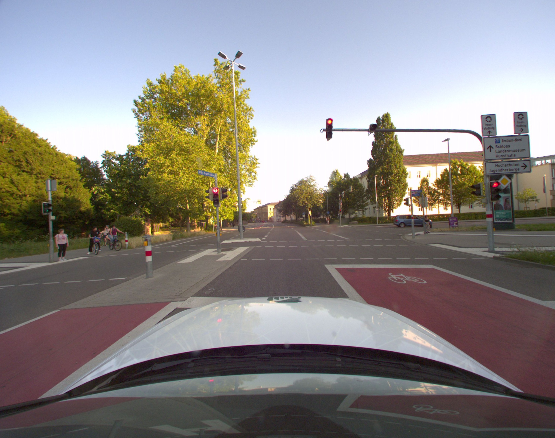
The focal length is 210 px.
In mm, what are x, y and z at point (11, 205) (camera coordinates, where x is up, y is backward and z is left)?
(1406, -23871, 30998)

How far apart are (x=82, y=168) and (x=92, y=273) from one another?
52.6 m

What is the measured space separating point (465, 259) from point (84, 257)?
19.3 m

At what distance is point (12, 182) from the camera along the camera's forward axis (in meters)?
23.9

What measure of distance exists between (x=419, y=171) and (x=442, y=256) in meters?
53.1

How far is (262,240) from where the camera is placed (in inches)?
643

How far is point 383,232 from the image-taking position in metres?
20.9

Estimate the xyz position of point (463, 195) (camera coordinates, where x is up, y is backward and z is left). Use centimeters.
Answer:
(408, -3805, -3344)

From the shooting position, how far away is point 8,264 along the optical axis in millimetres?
10875

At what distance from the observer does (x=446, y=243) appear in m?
11.7

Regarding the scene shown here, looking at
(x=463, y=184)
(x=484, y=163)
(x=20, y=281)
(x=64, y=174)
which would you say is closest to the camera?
(x=20, y=281)

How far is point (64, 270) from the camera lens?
839 cm

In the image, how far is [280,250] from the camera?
10600 millimetres

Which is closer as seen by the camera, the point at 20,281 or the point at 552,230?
the point at 20,281

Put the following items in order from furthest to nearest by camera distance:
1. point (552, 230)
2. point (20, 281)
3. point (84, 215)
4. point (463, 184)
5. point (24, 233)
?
1. point (463, 184)
2. point (84, 215)
3. point (24, 233)
4. point (552, 230)
5. point (20, 281)

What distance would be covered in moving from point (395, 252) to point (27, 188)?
124ft

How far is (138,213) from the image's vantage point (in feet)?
116

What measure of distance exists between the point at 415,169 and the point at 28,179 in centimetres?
6879

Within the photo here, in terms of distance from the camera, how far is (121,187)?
3964 centimetres

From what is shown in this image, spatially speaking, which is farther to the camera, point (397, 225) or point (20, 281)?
point (397, 225)

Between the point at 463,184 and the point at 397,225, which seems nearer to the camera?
the point at 397,225

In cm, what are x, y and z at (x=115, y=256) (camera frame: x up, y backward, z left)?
(-217, -1163, 927)

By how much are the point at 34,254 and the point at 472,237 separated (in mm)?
29188
